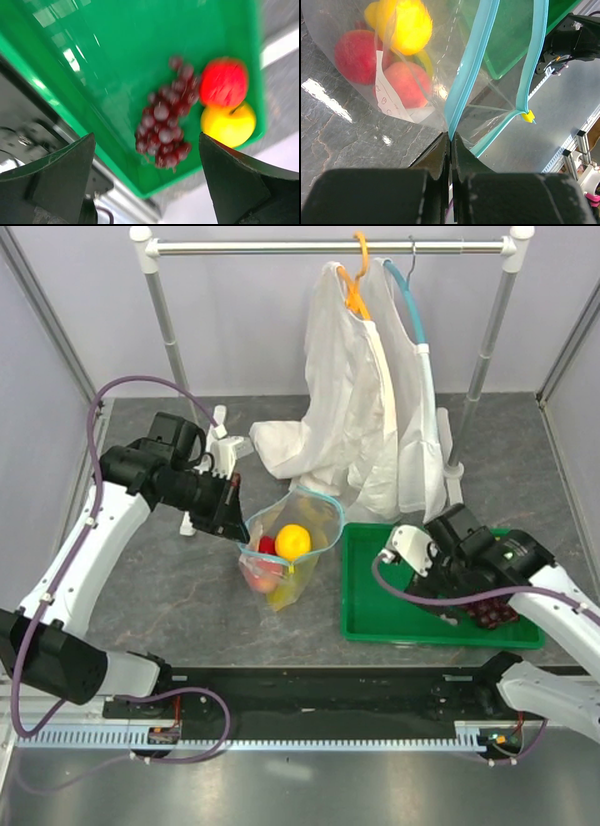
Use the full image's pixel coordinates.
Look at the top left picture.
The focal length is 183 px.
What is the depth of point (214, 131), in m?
0.28
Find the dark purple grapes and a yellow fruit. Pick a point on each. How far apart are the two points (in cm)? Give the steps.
Dark purple grapes: at (165, 123), depth ≈ 24.5 cm
Yellow fruit: at (227, 123), depth ≈ 26.4 cm
Gap across the image ≈ 9.2 cm
Depth gap = 26.4 - 24.5 = 1.9 cm
Straight-line distance = sqrt(gap across the image^2 + depth gap^2) = sqrt(9.2^2 + 1.9^2) = 9.4 cm
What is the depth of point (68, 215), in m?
0.10
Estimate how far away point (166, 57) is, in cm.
25.6
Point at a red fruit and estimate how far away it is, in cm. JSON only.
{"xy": [224, 81], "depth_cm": 23.3}
